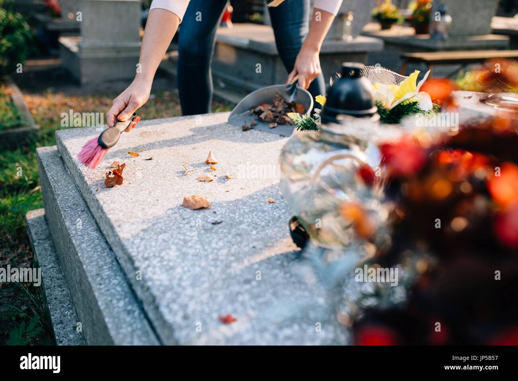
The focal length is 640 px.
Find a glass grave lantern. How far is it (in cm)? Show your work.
Location: (338, 168)
Endpoints: (332, 249), (351, 62)
Size in pixels = sqrt((351 - 332)**2 + (249 - 62)**2) = 188 px
True size ~ 31.4 cm
Distance from the camera = focal length * true size / size in pixels = 640 * 31.4 / 188 = 106.9 cm
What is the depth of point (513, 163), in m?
0.917
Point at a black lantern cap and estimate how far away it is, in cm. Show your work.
Location: (350, 95)
Endpoints: (335, 122), (363, 65)
Size in pixels = sqrt((363 - 335)**2 + (122 - 65)**2) = 64 px
True size ~ 10.8 cm
Distance from the camera = focal length * true size / size in pixels = 640 * 10.8 / 64 = 108.0 cm
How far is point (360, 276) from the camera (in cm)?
111.9
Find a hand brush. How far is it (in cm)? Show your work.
Location: (103, 143)
Endpoints: (82, 162), (134, 115)
Size in pixels = sqrt((134 - 82)**2 + (162 - 115)**2) = 70 px
True size ~ 16.3 cm
Distance from the camera = focal length * true size / size in pixels = 640 * 16.3 / 70 = 149.0 cm
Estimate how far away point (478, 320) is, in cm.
85.3
